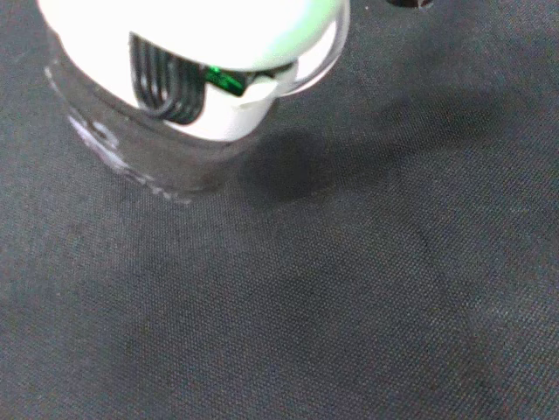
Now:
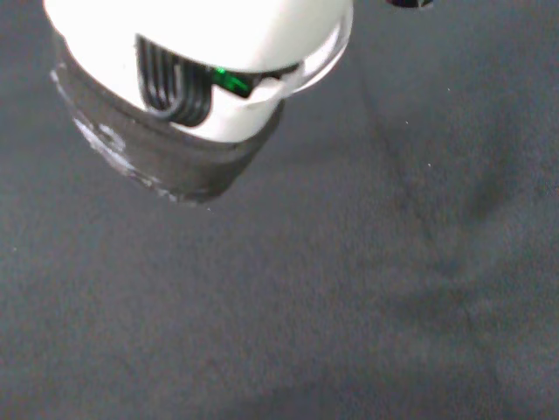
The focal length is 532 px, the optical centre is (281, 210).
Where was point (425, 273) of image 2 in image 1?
[349, 130]
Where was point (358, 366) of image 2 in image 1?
[259, 233]
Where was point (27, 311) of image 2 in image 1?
out of view
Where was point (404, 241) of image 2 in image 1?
[327, 95]
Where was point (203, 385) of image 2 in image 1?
[61, 258]
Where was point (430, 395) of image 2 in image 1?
[343, 264]
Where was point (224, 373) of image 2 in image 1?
[90, 243]
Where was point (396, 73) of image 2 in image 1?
out of view
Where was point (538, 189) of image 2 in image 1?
[488, 38]
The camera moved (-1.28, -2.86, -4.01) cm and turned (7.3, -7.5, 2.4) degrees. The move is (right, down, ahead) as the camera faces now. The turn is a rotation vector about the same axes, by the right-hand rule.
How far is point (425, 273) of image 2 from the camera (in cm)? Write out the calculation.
Match in image 1: (349, 130)
Lens distortion: small
With the camera's turn undone = (349, 130) rotated by (-7.3, 7.5, -2.4) degrees = (418, 193)
Disparity in y = 193 − 273 = -80 px
Pixels from centre = 193 − 210 = -17 px
Depth = (focal length × move down − pixels from centre × move ahead) ÷ disparity = (532 × (-2.86) − (-17) × (-4.01)) ÷ (-80) = (-1521.52 − 68.17) ÷ (-80) = -1589.69 ÷ (-80) = 19.9 cm
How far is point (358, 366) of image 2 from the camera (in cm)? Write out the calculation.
Match in image 1: (259, 233)
Lens distortion: small
With the camera's turn undone = (259, 233) rotated by (-7.3, 7.5, -2.4) degrees = (331, 301)
Disparity in y = 301 − 366 = -65 px
Pixels from centre = 301 − 210 = 91 px
Depth = (focal length × move down − pixels from centre × move ahead) ÷ disparity = (532 × (-2.86) − 91 × (-4.01)) ÷ (-65) = (-1521.52 − (-364.91)) ÷ (-65) = -1156.61 ÷ (-65) = 17.8 cm
